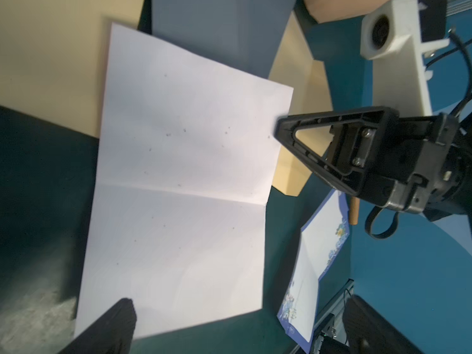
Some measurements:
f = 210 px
How deep is the tan envelope seen at (31, 49) relative to the fingertips, in the gripper's pointing direction? Answer in a sentence.
Projected onto the approach axis, the distance from the fingertips to the tan envelope seen at (31, 49) comes to 5.7 cm.
left or right of the gripper, the tan envelope seen at (31, 49)? Answer in a sentence.
Relative to the end effector, the tan envelope seen at (31, 49) falls on the left.
In the tool frame, what's the up-or-down component of the offset to the tan envelope seen at (31, 49) from the tool axis? Answer in a sentence.
The vertical component of the tan envelope seen at (31, 49)'s offset from the gripper axis, in the wrist image, is 9.3 cm up.
